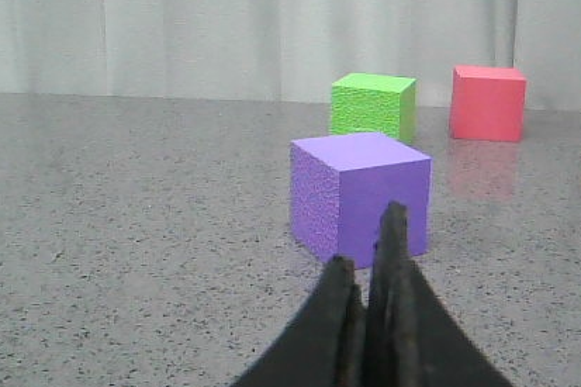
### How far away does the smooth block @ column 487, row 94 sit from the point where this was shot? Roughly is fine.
63 cm.

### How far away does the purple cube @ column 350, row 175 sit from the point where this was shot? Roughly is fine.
36 cm.

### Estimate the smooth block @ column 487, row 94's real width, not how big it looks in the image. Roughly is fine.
7 cm.

